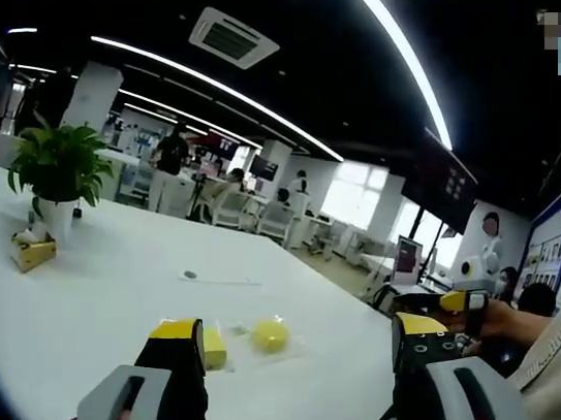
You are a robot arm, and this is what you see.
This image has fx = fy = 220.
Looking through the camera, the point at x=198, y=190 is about 3.60m away.
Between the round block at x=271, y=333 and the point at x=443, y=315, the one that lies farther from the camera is the round block at x=271, y=333.
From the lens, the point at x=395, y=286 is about 0.89m away.
